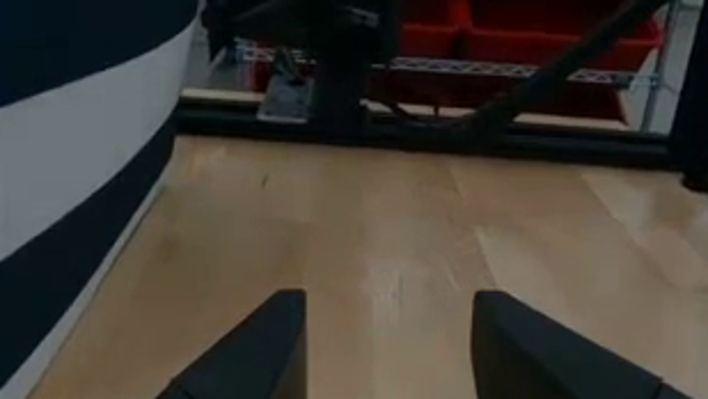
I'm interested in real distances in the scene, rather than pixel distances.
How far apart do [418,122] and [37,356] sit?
492mm

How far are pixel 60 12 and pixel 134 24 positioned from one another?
3.30 inches

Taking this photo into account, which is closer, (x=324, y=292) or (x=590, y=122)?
(x=324, y=292)

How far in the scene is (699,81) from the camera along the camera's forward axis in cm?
74.4

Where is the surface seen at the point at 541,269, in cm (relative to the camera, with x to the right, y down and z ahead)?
(13.1, 4.9, 52.3)

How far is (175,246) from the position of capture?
0.511 meters

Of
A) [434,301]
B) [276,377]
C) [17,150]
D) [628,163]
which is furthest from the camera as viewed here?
[628,163]

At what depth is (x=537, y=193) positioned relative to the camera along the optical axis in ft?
2.192

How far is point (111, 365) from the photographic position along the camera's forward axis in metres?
0.376

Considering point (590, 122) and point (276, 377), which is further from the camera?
point (590, 122)

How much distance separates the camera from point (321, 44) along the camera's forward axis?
0.562 meters

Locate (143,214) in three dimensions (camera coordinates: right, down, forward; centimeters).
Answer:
(-15.3, 1.1, 53.4)

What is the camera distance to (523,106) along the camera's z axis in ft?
2.482

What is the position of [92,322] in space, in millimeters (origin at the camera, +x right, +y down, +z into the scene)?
(-147, 69, 412)

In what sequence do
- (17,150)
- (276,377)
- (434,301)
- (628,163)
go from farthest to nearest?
1. (628,163)
2. (434,301)
3. (17,150)
4. (276,377)

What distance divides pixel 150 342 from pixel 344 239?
18.1cm

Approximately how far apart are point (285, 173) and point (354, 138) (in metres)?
0.116

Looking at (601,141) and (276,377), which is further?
(601,141)

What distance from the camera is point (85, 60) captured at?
1.052ft

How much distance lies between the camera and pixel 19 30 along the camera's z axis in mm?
261

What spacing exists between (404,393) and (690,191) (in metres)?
0.464

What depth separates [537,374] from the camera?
0.083 metres

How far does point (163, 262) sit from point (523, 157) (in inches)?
16.21
